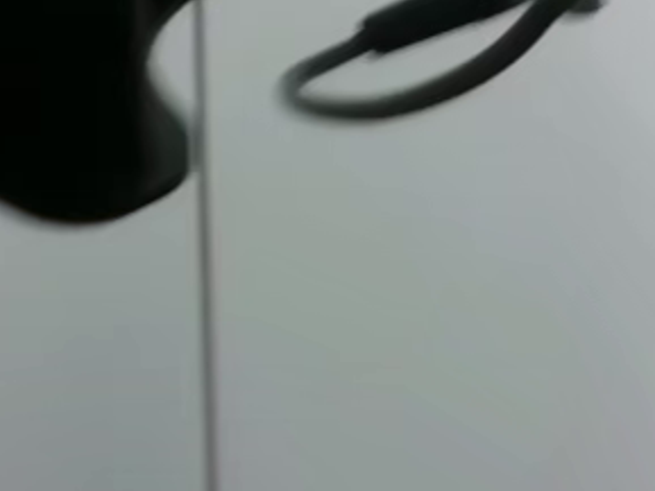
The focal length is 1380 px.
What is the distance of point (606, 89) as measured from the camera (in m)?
0.757

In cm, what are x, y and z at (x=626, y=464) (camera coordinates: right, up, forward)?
(15.9, -11.8, 74.4)

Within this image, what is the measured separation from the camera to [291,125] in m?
0.607

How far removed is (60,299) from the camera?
0.523 metres

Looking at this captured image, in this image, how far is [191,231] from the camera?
566mm

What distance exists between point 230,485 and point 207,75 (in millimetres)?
172

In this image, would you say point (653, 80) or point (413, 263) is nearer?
point (413, 263)

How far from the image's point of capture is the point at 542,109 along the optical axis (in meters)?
0.720

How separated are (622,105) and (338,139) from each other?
210mm

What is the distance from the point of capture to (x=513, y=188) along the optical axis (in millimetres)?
701

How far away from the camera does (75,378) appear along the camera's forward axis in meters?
0.524

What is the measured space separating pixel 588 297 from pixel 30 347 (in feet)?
1.090

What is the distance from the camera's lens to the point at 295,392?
0.597 m

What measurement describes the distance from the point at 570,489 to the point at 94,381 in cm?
29.1

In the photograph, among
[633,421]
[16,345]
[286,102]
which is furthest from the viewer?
[633,421]

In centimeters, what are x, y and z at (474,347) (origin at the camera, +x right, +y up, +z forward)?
(7.1, -5.0, 67.3)

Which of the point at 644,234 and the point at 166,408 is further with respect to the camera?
the point at 644,234

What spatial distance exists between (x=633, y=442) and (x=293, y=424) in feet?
0.778

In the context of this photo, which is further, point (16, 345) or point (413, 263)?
point (413, 263)

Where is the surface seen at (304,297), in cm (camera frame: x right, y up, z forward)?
(-1.0, -2.3, 60.4)

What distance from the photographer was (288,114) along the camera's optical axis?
60.7cm

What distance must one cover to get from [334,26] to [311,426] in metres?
0.180

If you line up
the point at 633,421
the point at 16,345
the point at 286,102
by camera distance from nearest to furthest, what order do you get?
the point at 16,345 < the point at 286,102 < the point at 633,421
